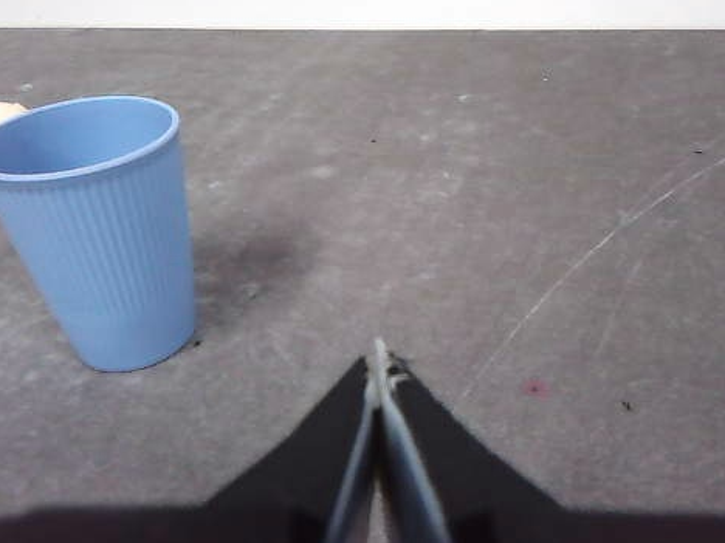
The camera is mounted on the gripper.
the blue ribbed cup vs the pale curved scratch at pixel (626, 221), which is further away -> That's the pale curved scratch.
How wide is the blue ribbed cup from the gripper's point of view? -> I'd say 7.0 cm.
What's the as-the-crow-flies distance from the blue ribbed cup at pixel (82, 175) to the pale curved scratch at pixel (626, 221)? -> Just about 28.7 cm.
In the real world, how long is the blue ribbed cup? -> Looks like 12.0 cm.
